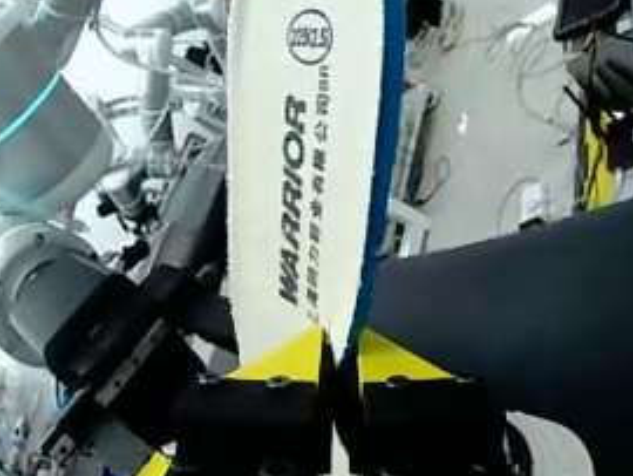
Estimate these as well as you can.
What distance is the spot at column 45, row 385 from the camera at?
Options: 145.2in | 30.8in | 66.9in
145.2in
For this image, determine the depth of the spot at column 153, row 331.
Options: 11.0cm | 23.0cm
23.0cm
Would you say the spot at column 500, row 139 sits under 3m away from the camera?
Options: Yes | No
Yes
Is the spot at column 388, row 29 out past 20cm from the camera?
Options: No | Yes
No
